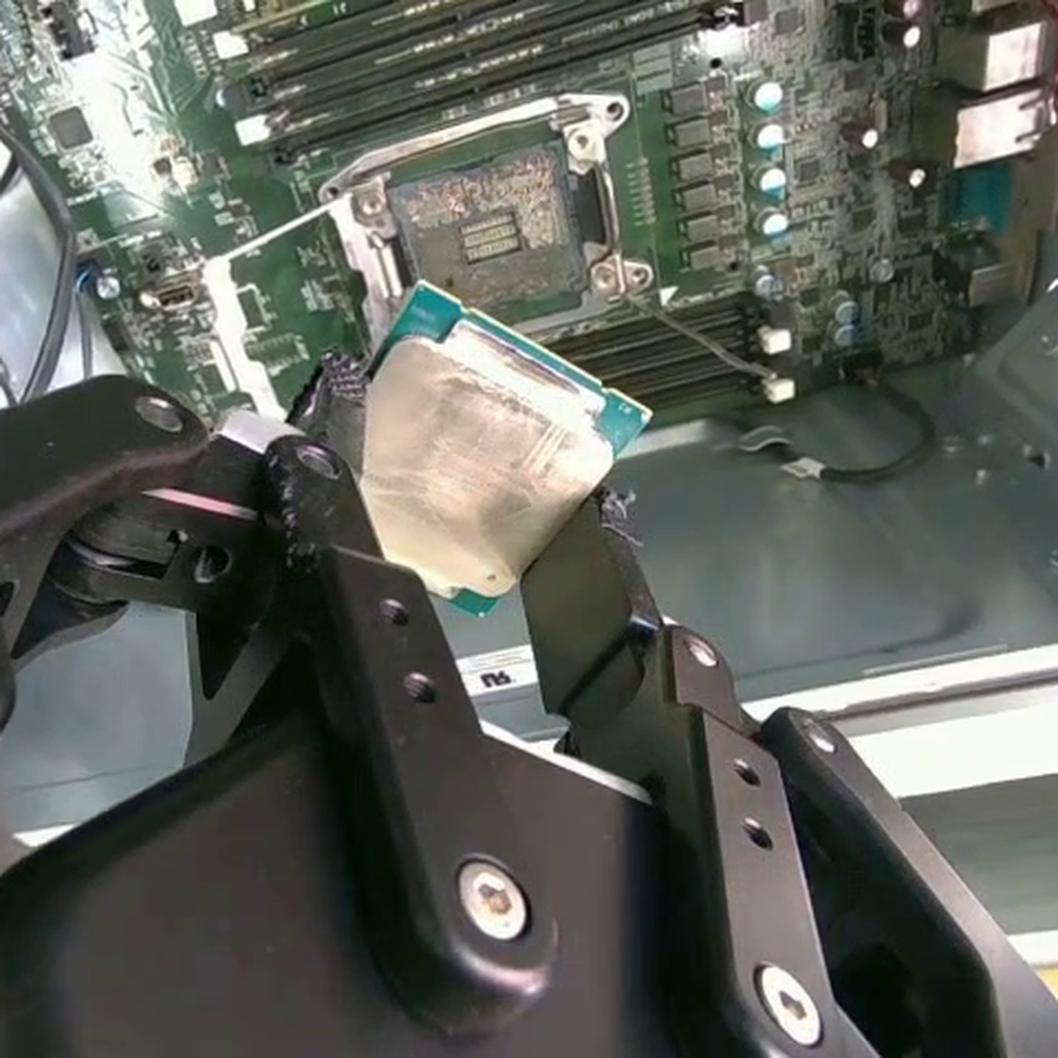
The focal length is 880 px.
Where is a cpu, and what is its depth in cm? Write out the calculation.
Location: (479, 441)
Opposite edges: (366, 397), (568, 516)
Span in pixels = √((568 - 366)² + (516 - 397)²) = 234 px
Actual span ≈ 4.1 cm
Distance from the camera = focal length · actual span / span in pixels = 880 · 4.1 / 234 = 15.4 cm
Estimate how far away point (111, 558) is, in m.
0.101
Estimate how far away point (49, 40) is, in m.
0.266
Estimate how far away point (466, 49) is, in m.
0.263
